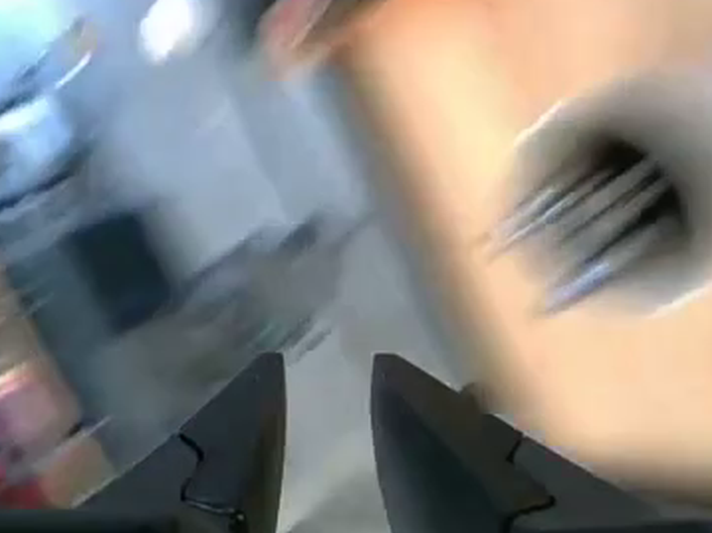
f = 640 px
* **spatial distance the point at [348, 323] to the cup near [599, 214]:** 195 cm
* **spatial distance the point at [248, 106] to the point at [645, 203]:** 189 cm
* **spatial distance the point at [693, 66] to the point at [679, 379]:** 19 cm
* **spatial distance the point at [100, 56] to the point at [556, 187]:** 278 cm
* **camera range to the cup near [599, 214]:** 29 cm
